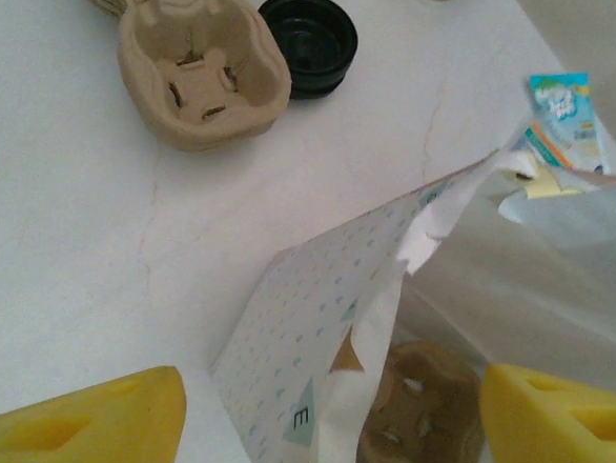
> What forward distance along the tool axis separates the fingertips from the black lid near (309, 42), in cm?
33.8 centimeters
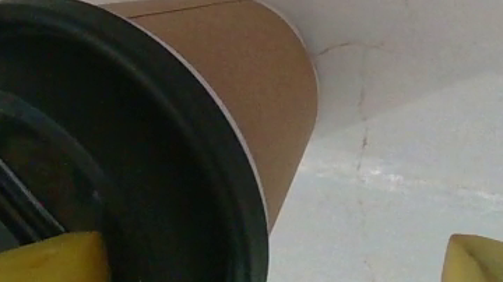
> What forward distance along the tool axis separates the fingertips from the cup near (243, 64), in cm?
4.5 centimeters
